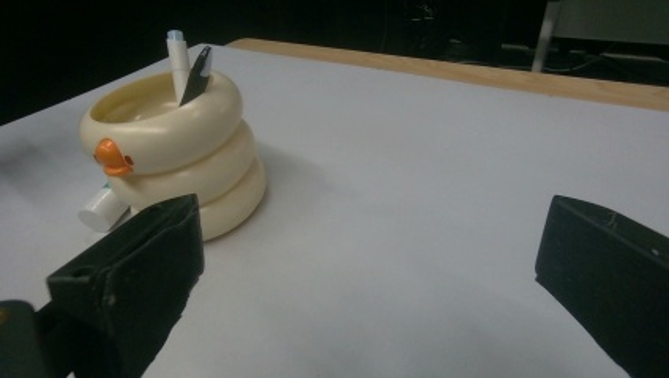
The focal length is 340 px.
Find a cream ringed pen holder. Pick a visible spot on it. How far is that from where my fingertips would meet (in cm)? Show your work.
Where the fingertips would meet: at (361, 208), depth ≈ 11.2 cm
Cream ringed pen holder: at (172, 151), depth ≈ 19.5 cm
Ahead = object depth − fingertip depth = 19.5 − 11.2 = 8.3 cm
Right of the fingertips ≈ -10.1 cm
Down from the fingertips ≈ -2.7 cm
Distance = √(ahead² + right² + down²) = √(8.3² + (-10.1)² + (-2.7)²) = 13.3 cm
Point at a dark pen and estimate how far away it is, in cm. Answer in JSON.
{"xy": [198, 74], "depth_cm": 19.9}
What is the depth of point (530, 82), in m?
0.41
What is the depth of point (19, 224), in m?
0.30
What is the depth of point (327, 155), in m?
0.31
